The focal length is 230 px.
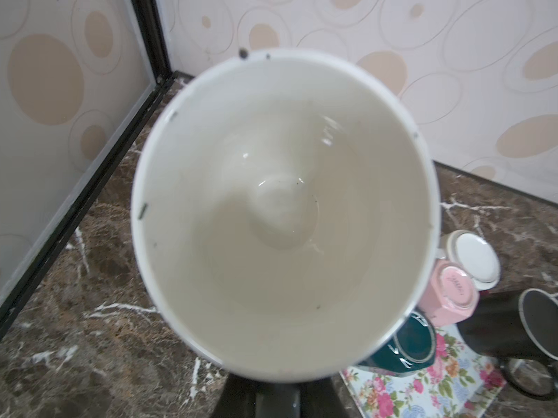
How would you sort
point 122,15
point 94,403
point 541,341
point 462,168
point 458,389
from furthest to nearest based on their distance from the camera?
point 462,168
point 122,15
point 458,389
point 541,341
point 94,403

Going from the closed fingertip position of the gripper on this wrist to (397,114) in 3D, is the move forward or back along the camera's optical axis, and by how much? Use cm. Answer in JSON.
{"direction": "back", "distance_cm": 3.2}

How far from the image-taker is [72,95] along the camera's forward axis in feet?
1.14

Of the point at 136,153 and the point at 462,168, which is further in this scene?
the point at 462,168

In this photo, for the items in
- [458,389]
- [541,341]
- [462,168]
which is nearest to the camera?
[541,341]

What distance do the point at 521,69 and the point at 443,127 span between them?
0.434 feet

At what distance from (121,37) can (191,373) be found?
0.51 metres

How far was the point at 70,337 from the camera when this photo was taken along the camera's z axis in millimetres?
282

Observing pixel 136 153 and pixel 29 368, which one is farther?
pixel 136 153

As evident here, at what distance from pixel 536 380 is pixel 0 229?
2.627 feet

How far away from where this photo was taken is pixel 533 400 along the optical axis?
35.7 centimetres

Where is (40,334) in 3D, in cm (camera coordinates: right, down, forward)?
(-28.6, 14.1, 27.8)

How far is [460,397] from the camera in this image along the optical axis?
33.5 centimetres

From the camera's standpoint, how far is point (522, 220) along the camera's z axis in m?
0.51

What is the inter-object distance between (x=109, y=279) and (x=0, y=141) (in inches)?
7.74

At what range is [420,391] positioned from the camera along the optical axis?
328mm

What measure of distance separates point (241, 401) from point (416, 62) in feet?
1.70

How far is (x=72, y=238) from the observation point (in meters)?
0.33

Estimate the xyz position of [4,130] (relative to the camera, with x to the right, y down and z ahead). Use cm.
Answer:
(-32.5, -8.7, 27.3)

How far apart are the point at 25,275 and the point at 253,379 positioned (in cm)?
45.5

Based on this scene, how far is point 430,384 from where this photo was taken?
0.33 meters

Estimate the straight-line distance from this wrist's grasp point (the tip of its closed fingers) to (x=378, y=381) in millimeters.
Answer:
318

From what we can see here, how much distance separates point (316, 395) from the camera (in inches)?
2.43

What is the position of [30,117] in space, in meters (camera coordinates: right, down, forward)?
(-0.320, -0.110, 0.298)

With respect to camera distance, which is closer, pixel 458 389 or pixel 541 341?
pixel 541 341

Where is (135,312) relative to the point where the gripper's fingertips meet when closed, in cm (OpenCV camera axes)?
(-18.7, 7.7, 21.1)

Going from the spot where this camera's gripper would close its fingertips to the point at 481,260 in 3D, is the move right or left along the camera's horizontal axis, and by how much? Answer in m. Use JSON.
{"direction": "right", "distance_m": 0.292}
